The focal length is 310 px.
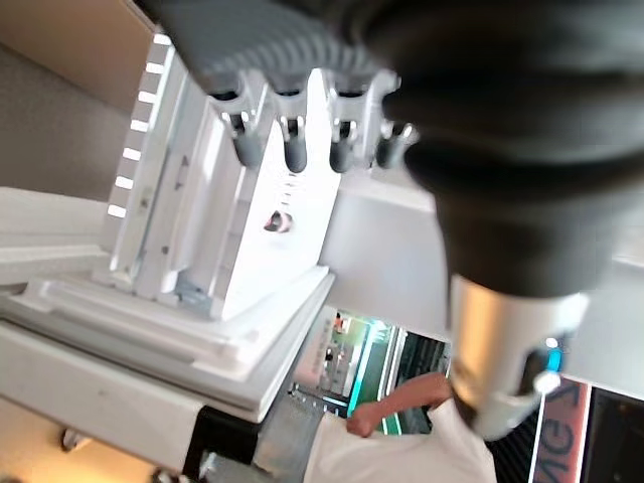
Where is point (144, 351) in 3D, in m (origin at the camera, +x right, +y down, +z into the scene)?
(-0.141, 0.071, 0.243)

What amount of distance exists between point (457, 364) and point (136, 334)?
0.25 m

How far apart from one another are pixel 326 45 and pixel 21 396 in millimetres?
311

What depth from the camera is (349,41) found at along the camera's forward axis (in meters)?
0.07

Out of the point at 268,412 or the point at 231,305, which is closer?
the point at 268,412

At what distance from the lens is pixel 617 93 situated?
0.154ft

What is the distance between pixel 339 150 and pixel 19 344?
27.5 centimetres

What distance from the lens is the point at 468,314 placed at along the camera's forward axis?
0.300 ft

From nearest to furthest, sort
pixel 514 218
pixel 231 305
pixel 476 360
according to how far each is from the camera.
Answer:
pixel 514 218 → pixel 476 360 → pixel 231 305

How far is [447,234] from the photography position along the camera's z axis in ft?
0.25

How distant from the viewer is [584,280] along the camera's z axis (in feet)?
0.22

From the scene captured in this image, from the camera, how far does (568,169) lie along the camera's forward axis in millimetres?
54

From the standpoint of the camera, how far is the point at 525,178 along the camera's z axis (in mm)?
57

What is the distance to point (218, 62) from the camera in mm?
84

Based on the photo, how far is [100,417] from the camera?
215mm

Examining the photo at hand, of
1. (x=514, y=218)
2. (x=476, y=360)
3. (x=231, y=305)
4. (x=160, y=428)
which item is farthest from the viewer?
(x=231, y=305)

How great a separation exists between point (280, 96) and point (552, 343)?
12.9cm

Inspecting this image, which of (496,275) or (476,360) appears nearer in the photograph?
(496,275)

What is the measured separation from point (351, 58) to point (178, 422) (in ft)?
0.73

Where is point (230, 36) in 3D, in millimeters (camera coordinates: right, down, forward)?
(-23, -53, 75)

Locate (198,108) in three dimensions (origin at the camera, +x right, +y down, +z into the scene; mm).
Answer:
(-124, -145, 302)

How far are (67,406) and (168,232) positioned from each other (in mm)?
155

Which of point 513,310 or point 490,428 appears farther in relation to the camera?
point 490,428
